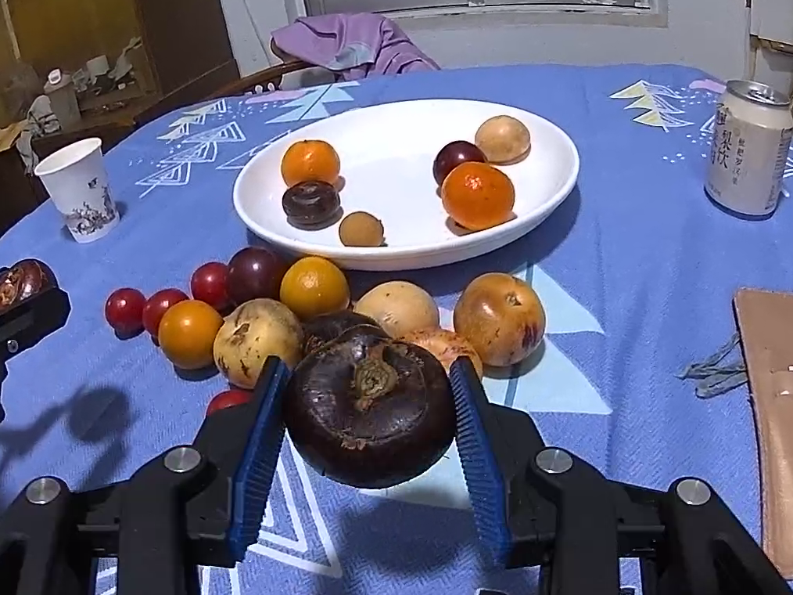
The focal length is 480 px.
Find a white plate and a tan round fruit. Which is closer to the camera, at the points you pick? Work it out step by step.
White plate: at (387, 146), depth ≈ 43.7 cm
Tan round fruit: at (500, 315), depth ≈ 20.6 cm
Comparison: 20.6 < 43.7
Closer: tan round fruit
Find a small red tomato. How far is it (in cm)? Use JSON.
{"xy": [126, 305], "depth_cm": 27.7}
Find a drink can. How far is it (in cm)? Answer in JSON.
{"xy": [751, 138], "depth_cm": 24.7}
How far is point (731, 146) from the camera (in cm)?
26.4
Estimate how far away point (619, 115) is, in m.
0.444
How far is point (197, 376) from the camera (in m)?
0.248
